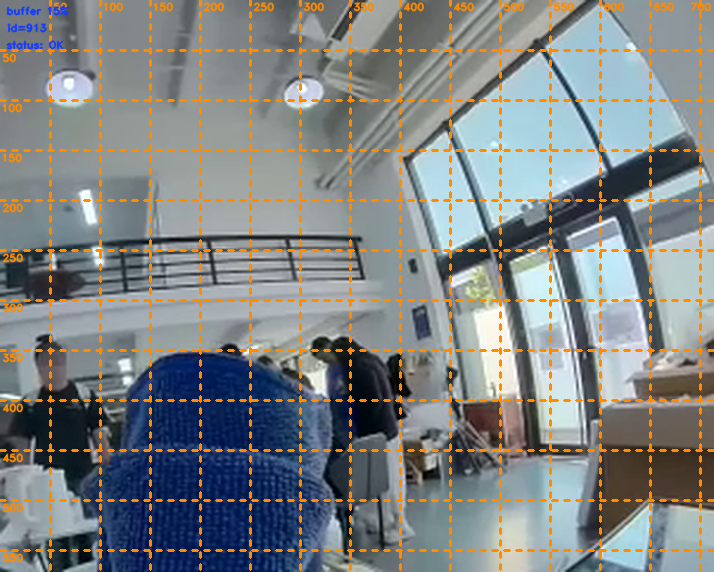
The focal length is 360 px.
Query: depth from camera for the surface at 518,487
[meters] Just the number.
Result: 3.04
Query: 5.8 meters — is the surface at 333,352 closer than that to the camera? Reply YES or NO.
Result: YES
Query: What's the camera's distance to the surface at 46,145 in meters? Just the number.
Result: 4.06
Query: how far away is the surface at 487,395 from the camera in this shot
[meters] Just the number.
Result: 4.75
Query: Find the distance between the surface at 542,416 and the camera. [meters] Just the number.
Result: 4.13
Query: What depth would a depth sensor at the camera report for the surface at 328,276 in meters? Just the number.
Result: 5.96
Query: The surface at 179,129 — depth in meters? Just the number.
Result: 5.29
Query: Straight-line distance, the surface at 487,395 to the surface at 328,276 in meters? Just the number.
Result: 2.89
